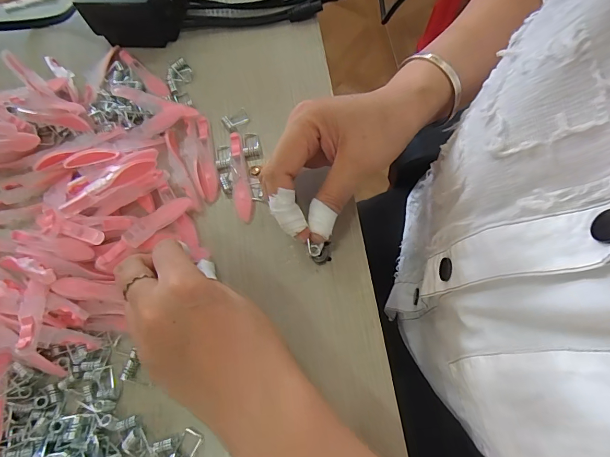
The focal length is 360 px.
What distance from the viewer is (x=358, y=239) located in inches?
10.84

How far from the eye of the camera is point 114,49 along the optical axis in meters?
0.361

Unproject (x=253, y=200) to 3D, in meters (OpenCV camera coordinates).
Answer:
(-0.042, -0.023, 0.294)

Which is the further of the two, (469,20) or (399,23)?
(399,23)

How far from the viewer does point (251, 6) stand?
35.7 centimetres

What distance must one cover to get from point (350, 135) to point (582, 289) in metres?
0.138

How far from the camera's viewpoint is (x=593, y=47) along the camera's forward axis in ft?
0.517

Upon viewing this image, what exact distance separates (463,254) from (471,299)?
2.5 cm

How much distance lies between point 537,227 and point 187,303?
6.97 inches

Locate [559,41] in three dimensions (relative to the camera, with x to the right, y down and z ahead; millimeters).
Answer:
(116, -85, 167)

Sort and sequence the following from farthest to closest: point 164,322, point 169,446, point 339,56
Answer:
1. point 339,56
2. point 169,446
3. point 164,322

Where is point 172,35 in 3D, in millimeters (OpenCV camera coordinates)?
(-131, -190, 360)

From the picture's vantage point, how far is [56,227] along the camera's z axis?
279 mm

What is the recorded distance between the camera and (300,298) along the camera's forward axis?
10.42 inches

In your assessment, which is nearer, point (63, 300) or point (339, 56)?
point (63, 300)

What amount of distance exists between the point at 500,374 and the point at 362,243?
0.128 meters

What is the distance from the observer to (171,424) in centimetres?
24.6

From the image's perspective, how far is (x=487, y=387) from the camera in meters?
0.174

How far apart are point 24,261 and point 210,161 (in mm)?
158

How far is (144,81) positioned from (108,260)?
178 mm

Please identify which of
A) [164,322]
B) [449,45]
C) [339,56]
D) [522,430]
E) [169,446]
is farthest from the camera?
[339,56]

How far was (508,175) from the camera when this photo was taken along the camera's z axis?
0.184m

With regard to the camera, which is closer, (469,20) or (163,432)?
(163,432)
